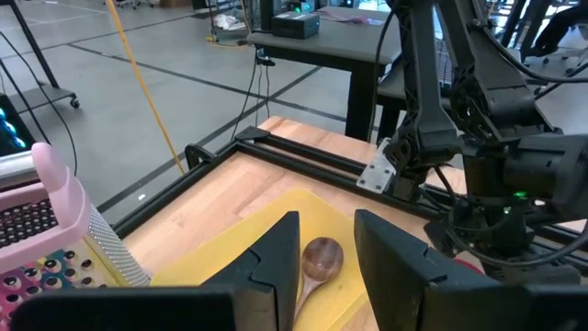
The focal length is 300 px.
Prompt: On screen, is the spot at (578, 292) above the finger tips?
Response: No.

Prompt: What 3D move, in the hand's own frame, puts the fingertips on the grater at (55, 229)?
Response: 0.196 m to the left, then 0.066 m down, then 0.100 m forward.

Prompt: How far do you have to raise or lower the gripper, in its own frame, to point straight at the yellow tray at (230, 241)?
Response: 0.183 m down.

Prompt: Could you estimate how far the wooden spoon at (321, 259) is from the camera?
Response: 0.419 m.

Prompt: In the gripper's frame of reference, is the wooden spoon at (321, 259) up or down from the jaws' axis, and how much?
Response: 0.208 m down.

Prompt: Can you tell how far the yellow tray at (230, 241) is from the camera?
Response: 0.418 m.

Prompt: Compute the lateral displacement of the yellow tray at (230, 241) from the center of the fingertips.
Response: 0.104 m to the left.

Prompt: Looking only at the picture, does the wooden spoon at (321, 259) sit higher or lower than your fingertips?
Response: Lower.

